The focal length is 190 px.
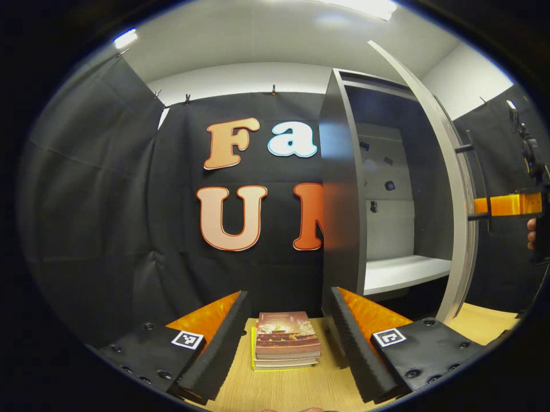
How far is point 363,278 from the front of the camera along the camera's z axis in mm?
285

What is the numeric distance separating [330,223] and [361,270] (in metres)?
0.244

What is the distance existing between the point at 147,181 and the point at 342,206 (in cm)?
87.7

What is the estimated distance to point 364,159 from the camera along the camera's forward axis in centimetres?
59.2

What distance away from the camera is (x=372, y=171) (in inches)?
22.98

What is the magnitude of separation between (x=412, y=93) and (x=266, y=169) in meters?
0.692

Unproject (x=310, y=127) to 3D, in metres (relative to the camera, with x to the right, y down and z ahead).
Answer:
(0.162, -0.422, 0.785)

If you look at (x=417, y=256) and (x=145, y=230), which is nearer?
(x=417, y=256)

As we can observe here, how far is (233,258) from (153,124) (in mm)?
958

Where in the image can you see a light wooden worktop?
(289,389)

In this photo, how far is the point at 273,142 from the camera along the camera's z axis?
2.559ft

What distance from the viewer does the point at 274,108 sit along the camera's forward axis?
0.830 metres

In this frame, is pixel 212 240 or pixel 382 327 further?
pixel 212 240

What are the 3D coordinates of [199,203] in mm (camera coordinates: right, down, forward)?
(-341, -13, 772)

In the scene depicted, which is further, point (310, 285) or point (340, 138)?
point (310, 285)

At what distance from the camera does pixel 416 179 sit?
1.757 ft

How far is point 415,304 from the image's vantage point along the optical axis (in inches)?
16.22

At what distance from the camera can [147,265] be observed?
646 millimetres
